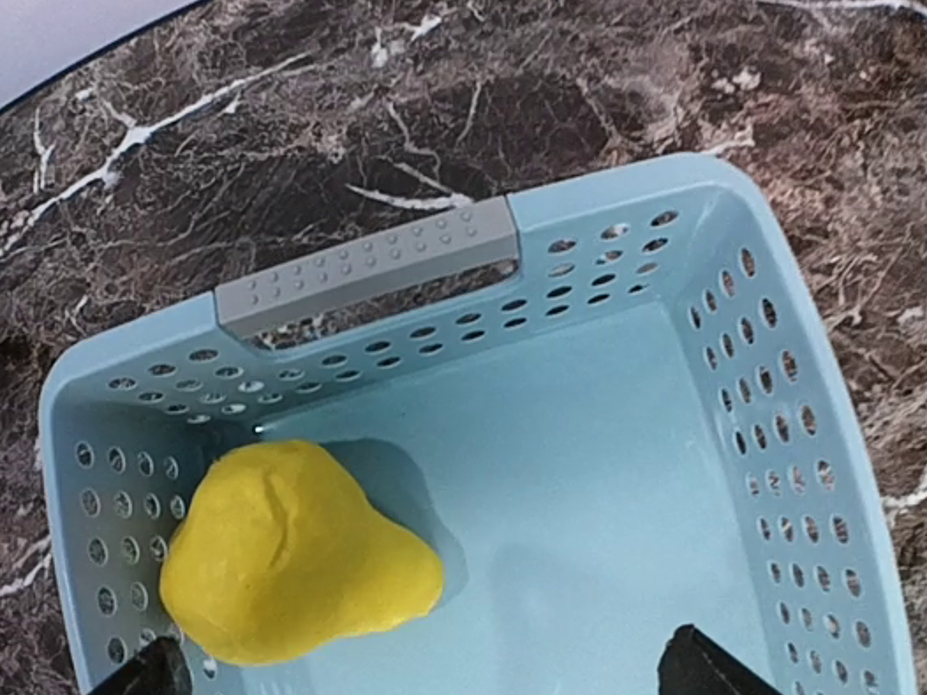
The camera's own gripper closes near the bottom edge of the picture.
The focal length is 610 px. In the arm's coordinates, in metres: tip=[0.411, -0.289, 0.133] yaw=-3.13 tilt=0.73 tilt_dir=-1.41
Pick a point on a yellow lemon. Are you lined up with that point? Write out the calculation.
Yellow lemon: pixel (284, 561)
Where the gripper would land if lowered vertically: (469, 601)
Gap right in the image ≈ -0.045 m
Gap up in the image ≈ 0.017 m
Image right, in the arm's axes = (cos(yaw), sin(yaw)) = (cos(-3.13), sin(-3.13)) = (-1.000, -0.012)
Image up, in the arm's axes = (-sin(yaw), cos(yaw)) = (0.012, -1.000)
Move = gap right × image right + gap up × image up = -0.045 × (-1.000, -0.012) + 0.017 × (0.012, -1.000) = (0.045, -0.016) m
Goal = tip + move = (0.411, -0.289) + (0.045, -0.016) = (0.456, -0.305) m
Distance to move = √(0.045² + (-0.016)²) = 0.048 m
Lined up (within 0.02 m)? 0.048 ≥ 0.02, so no
